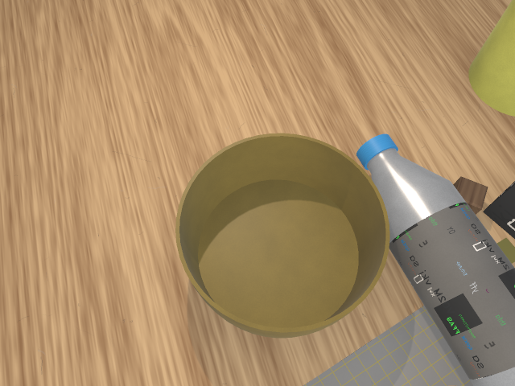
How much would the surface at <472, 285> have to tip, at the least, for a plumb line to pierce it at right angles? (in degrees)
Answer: 25 degrees
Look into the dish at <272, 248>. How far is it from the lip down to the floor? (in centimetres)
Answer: 6 cm
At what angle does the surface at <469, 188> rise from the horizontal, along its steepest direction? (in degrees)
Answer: 0 degrees
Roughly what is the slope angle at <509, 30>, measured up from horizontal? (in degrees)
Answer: 90 degrees
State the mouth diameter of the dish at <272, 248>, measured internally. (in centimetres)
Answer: 14 cm
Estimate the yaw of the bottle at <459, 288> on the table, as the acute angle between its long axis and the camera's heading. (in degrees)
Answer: 24 degrees
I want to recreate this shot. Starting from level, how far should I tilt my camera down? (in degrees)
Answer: 63 degrees
